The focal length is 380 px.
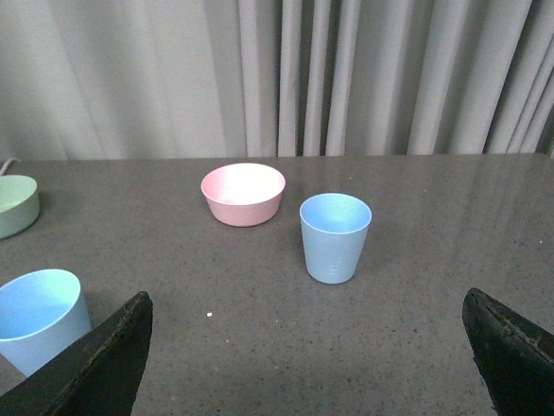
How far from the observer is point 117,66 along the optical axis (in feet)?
2.071

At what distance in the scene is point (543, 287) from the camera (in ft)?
1.370

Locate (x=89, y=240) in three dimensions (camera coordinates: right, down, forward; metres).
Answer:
(-0.254, 0.044, 0.505)

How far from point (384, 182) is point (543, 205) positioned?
235 mm

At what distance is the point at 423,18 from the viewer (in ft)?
1.987

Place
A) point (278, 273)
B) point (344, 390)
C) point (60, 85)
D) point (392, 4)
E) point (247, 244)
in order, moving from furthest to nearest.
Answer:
point (60, 85) > point (392, 4) > point (247, 244) > point (278, 273) > point (344, 390)

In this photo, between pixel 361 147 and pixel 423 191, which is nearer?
pixel 423 191

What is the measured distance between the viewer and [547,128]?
694 millimetres

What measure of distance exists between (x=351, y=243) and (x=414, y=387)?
0.142m

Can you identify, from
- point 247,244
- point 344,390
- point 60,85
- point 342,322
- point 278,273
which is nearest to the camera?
point 344,390

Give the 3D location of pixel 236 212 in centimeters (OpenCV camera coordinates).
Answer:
(-5.4, 0.6, 50.4)

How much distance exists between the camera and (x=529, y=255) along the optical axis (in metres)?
0.466

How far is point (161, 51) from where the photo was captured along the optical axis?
0.614 m

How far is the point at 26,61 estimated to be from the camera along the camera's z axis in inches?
24.74

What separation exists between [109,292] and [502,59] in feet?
2.185

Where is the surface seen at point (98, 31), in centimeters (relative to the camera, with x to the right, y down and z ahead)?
(-28.4, -28.1, 60.0)

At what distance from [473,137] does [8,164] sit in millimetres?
878

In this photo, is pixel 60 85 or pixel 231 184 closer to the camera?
pixel 231 184

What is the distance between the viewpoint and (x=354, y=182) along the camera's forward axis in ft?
2.076

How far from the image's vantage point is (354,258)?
408 millimetres

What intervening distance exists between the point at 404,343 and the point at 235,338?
0.162 m

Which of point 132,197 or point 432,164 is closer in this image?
point 132,197

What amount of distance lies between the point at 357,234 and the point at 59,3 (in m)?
0.570
